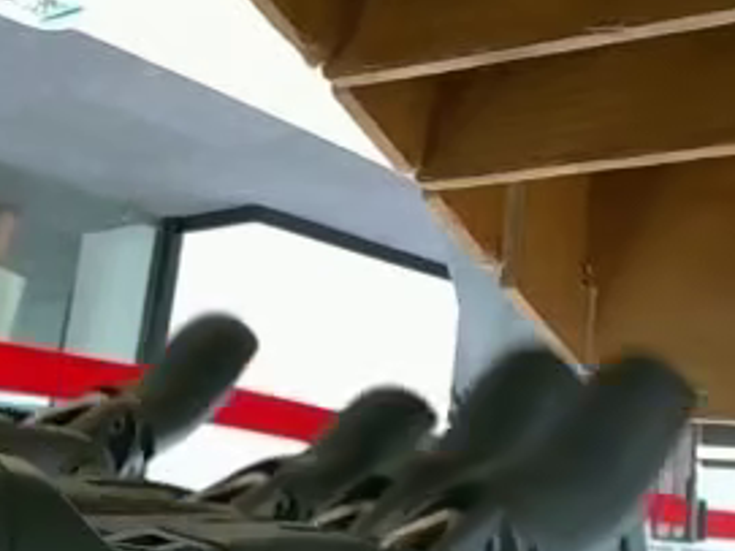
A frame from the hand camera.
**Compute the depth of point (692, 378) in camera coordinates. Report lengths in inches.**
8 in

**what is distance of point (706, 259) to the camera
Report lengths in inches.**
8 in

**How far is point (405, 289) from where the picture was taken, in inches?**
165 in

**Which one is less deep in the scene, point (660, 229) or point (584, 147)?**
point (584, 147)

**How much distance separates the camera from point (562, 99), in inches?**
7 in

